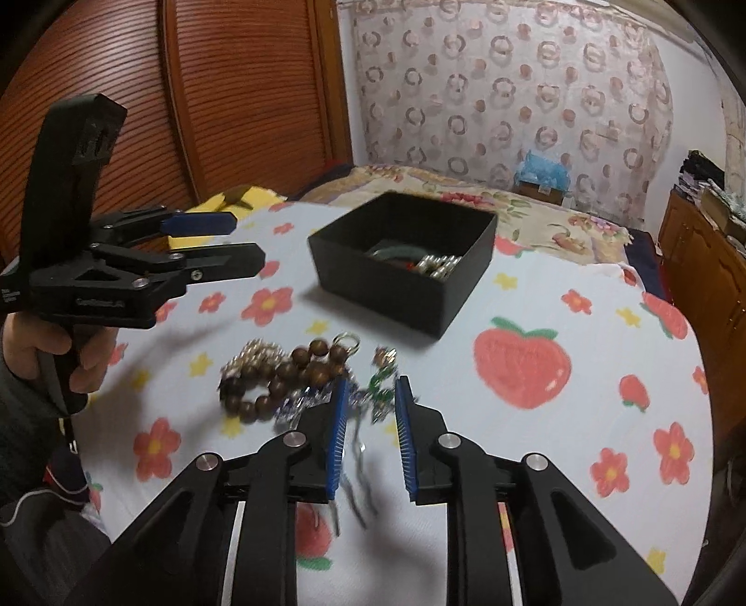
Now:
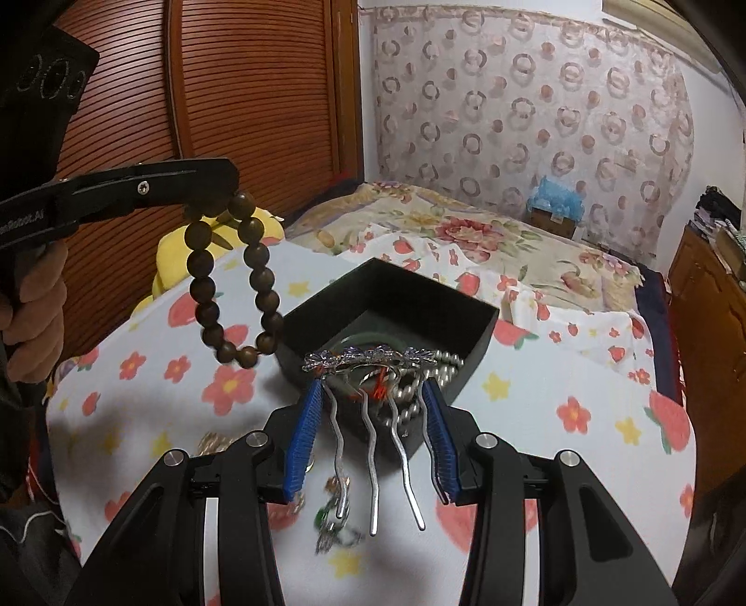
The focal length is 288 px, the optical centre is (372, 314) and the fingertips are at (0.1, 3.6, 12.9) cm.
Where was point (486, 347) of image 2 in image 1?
[491, 252]
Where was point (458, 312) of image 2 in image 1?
[465, 225]
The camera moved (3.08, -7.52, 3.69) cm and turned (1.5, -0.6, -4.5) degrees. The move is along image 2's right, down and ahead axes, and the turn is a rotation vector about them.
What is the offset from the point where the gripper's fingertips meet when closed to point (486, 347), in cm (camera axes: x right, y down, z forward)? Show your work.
In image 1: (491, 252)
Lens distortion: too large to triangulate
Depth by eye: about 22.6 cm
Right of the camera: about 9.5 cm
Down from the camera: about 2.7 cm
Offset = (right, down, depth) - fingertips = (9.5, 2.7, 22.6) - (0.1, 3.6, 12.9) = (9.4, -0.9, 9.7) cm
Would the fingertips close on that exact spot? no
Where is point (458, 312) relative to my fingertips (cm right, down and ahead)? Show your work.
In image 1: (465, 225)
Lens distortion: too large to triangulate
Depth by eye: about 22.9 cm
Right of the camera: about 7.1 cm
Down from the camera: about -0.2 cm
Offset = (right, down, depth) - fingertips = (7.1, -0.2, 22.9) - (0.1, 3.6, 12.9) = (7.0, -3.8, 10.0) cm
Would the fingertips close on that exact spot? no
